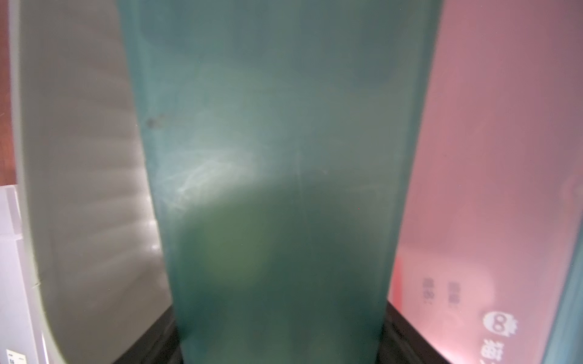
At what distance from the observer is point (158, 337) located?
0.211 ft

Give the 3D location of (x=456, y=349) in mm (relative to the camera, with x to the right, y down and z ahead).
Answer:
(81, 74, 95)

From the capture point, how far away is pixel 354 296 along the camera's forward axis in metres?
0.07

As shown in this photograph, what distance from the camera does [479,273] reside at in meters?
0.09

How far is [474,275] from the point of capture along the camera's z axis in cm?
9.0

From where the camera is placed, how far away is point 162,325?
0.07 m

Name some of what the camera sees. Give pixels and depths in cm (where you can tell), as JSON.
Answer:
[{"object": "dark green pencil case", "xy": [277, 156]}, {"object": "pink case", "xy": [488, 189], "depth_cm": 8.5}]

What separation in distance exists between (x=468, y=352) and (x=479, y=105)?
103 mm

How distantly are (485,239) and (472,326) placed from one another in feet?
0.13

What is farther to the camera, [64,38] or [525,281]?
[64,38]

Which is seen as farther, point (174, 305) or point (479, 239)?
point (479, 239)

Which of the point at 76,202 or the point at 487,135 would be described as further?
the point at 76,202

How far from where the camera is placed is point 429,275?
0.10 meters

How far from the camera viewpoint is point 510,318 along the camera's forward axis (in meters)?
0.09

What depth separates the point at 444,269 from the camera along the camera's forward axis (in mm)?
93

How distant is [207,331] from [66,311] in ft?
0.37

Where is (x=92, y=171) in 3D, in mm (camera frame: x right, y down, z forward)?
(-120, -5, 128)

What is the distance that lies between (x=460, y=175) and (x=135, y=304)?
0.657ft
